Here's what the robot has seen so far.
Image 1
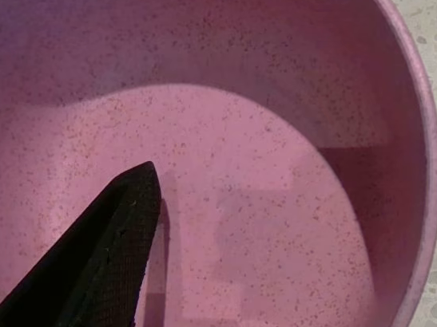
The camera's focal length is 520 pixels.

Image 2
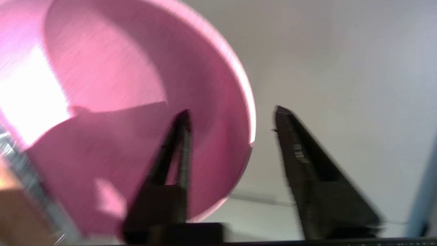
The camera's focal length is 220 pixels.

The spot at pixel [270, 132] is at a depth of 21.1 centimeters.
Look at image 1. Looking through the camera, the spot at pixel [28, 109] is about 15.3 centimeters away.
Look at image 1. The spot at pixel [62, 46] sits 14.8 centimeters from the camera.
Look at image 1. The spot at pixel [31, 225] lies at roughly 15.1 centimeters from the camera.
